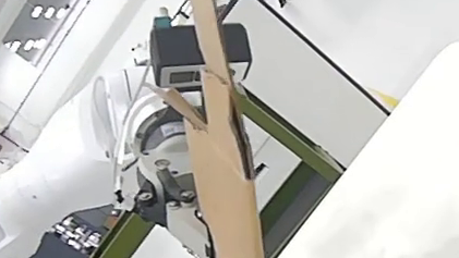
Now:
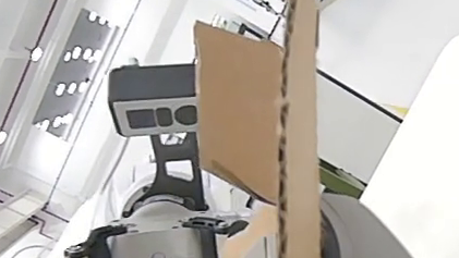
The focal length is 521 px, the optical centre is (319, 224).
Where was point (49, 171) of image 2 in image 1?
[13, 95]
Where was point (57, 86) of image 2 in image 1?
[34, 8]
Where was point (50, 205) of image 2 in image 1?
[9, 130]
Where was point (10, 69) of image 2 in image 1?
out of view
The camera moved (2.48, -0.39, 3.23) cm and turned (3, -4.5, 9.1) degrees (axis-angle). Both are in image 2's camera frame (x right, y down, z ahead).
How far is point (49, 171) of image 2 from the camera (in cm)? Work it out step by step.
Match in image 1: (13, 95)
Lens distortion: too large to triangulate
Depth by eye ≈ 657.9 cm
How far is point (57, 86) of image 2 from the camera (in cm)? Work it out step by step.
Match in image 1: (34, 8)
Lens distortion: too large to triangulate
Depth by eye ≈ 640.8 cm
